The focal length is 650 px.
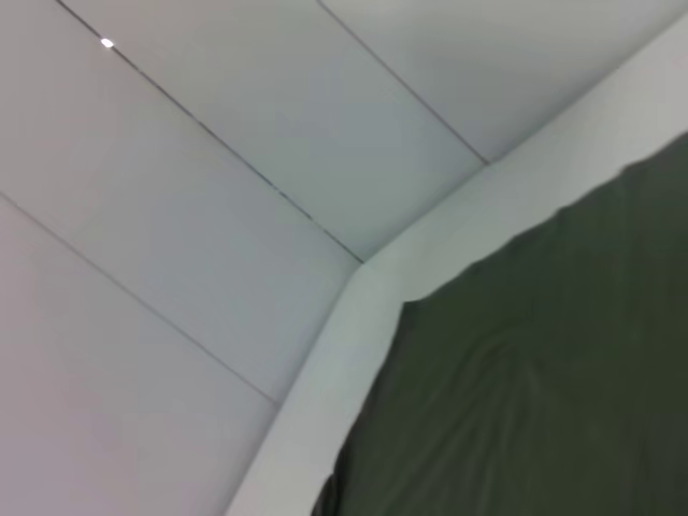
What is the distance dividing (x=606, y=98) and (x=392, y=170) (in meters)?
0.433

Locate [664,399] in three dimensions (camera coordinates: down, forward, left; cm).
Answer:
(8.6, 40.7, -19.4)

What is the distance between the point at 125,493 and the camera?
94.8cm

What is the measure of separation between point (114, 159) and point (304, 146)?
0.348m

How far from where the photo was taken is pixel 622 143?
72.7 centimetres

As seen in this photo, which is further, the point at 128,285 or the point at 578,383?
the point at 128,285

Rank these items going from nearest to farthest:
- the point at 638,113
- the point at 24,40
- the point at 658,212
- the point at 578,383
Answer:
the point at 578,383 < the point at 658,212 < the point at 638,113 < the point at 24,40

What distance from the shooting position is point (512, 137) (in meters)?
1.064

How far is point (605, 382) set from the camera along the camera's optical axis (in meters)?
0.465

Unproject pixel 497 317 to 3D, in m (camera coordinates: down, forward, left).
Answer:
(0.059, 0.675, -0.152)

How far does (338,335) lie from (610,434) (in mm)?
748

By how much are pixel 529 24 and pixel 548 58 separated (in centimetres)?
5.8

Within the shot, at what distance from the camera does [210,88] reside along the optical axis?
126.3cm

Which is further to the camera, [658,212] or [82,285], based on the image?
[82,285]

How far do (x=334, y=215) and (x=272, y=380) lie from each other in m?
0.376

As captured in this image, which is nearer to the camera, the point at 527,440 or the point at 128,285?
the point at 527,440

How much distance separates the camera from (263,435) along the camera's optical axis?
1.108 metres

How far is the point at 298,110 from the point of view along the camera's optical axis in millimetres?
1210

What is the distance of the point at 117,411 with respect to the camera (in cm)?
99.4

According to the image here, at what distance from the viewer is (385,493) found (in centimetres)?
61.5

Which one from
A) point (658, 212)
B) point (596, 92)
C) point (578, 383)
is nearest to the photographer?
point (578, 383)

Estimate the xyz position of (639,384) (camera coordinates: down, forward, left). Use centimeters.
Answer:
(8.2, 43.5, -19.1)

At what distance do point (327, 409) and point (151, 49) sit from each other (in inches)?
30.88
